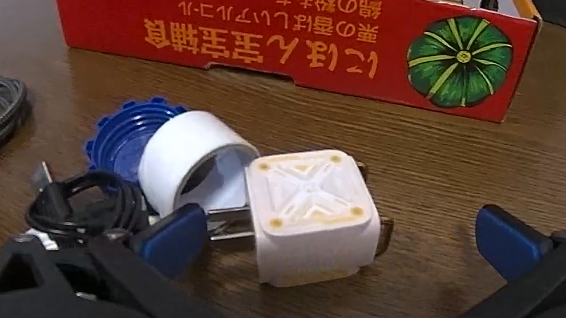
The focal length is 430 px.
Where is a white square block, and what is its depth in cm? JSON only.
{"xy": [311, 212], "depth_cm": 13.6}
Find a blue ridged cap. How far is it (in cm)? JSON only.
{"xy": [126, 138], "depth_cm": 18.3}
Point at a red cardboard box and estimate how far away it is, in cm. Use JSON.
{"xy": [286, 50], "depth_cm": 24.4}
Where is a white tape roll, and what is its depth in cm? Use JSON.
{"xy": [191, 158], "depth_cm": 13.5}
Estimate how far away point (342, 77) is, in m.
0.248
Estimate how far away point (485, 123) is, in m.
0.247
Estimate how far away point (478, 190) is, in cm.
20.0
